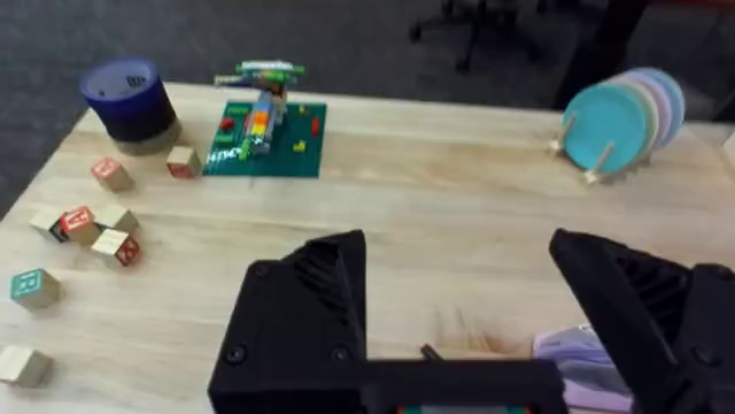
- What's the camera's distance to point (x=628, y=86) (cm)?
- ~51.8 cm
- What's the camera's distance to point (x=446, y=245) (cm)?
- ~51.5 cm
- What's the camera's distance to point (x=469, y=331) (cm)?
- ~45.0 cm
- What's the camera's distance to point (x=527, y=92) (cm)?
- ~208.6 cm
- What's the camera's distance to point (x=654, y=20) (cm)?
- ~245.3 cm
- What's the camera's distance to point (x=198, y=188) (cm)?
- ~56.5 cm
